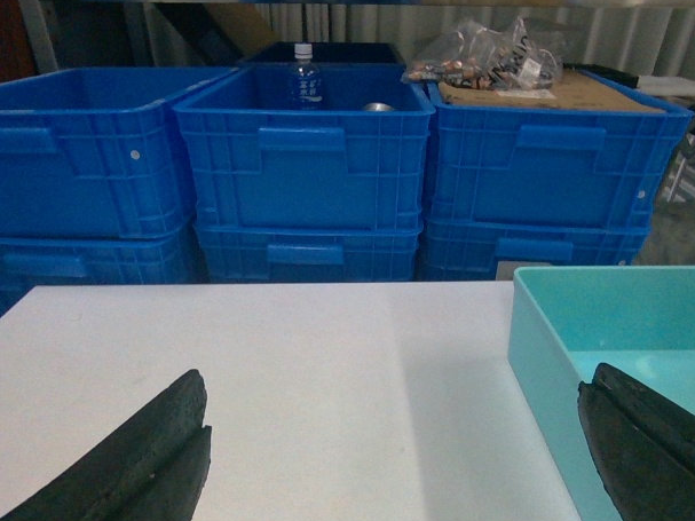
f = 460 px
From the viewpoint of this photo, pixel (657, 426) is 8.0 cm away.
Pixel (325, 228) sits 62.6 cm from the camera.
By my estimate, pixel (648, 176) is 60.2 cm from the camera.
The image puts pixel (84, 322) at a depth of 53.6 cm.
